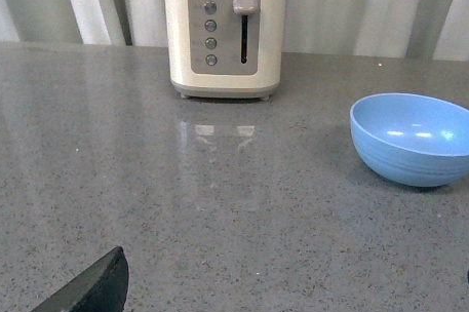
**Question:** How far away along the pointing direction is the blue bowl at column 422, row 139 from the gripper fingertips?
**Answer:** Roughly 345 mm

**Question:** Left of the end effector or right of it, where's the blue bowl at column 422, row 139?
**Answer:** Right

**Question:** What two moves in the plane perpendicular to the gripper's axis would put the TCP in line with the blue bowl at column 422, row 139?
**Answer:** Right: 181 mm / down: 126 mm

